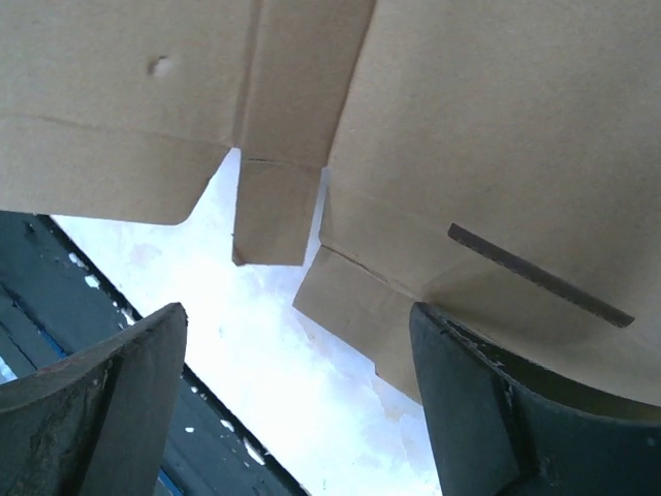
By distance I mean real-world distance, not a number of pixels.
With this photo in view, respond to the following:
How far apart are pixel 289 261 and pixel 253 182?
0.111 feet

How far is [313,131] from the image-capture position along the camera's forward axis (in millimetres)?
132

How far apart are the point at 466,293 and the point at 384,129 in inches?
2.19

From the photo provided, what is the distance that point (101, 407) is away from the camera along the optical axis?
84 millimetres

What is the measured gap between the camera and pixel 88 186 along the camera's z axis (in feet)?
0.394

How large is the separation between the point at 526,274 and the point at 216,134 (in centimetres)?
9.5

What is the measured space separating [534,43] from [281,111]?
6.5 centimetres

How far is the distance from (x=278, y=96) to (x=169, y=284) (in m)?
0.126

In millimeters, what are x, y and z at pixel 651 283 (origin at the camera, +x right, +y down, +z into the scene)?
(80, 9, 114)

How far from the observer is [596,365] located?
12.7cm

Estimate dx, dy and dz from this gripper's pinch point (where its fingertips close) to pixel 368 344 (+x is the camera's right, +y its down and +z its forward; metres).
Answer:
(0.025, 0.014, 0.019)

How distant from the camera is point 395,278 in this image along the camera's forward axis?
0.151m

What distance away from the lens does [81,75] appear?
105mm

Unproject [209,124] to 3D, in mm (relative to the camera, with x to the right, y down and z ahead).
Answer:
(-33, -34, 121)

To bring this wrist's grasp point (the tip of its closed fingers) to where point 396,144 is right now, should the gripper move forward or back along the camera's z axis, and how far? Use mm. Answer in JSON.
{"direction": "back", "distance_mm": 19}

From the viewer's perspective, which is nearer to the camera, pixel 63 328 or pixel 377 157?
pixel 377 157

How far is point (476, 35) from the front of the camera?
113 mm

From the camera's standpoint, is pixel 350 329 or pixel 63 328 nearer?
pixel 350 329

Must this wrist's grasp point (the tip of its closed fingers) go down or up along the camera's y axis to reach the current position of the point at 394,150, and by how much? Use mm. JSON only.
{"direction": "up", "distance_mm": 50}

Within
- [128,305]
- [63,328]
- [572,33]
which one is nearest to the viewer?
[572,33]

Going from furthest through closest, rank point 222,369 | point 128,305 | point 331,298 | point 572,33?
point 128,305 > point 222,369 > point 331,298 > point 572,33

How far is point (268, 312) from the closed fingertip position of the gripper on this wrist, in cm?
4.5

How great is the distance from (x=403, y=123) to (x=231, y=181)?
86 millimetres

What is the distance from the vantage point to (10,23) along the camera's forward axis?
0.096 m

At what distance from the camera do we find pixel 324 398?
18.5cm

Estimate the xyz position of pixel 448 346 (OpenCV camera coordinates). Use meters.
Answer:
(0.029, 0.025, 0.113)
